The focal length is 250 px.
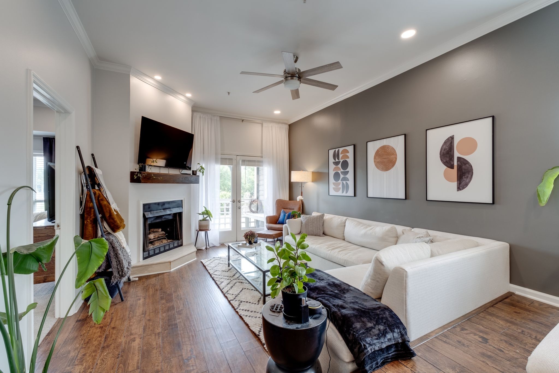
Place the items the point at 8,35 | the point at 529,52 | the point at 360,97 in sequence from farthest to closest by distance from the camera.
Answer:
the point at 360,97
the point at 529,52
the point at 8,35

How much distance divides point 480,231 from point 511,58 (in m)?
1.80

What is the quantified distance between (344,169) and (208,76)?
9.06ft

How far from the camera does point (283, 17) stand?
8.04ft

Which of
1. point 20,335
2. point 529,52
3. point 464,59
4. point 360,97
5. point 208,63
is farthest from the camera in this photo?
point 360,97

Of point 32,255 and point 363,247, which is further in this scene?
point 363,247

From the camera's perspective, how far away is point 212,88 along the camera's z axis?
416cm

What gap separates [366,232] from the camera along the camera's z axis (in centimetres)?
342

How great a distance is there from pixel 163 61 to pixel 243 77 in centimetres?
112

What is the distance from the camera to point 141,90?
3.67 m

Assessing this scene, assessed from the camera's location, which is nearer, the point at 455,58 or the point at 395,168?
the point at 455,58

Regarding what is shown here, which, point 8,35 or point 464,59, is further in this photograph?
point 464,59

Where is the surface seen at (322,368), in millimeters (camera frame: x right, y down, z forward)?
(274, 1167, 1574)

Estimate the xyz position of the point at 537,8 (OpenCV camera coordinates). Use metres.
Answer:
(2.42, -1.67, 2.29)

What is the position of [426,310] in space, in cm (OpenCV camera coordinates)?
(110, 93, 183)

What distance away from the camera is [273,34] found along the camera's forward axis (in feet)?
8.89

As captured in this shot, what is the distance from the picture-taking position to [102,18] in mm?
2445

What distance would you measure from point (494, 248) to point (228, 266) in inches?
130

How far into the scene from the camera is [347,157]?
175 inches

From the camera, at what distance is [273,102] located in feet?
16.0

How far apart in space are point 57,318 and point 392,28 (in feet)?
14.8

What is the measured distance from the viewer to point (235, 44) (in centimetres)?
291

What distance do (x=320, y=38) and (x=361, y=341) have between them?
2915mm
